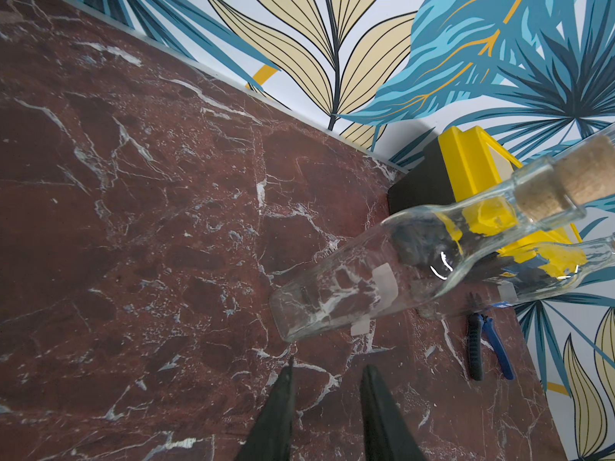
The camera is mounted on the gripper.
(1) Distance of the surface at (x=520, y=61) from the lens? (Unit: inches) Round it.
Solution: ~16 inches
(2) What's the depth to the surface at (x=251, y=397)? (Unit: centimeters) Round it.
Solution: ~25 centimeters
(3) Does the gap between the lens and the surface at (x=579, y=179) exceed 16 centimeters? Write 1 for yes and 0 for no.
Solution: 0
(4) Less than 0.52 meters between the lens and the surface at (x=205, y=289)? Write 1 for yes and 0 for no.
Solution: 1
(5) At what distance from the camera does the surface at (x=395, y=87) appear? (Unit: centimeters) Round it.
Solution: ~44 centimeters
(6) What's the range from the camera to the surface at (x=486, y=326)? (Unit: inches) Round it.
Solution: ~19 inches
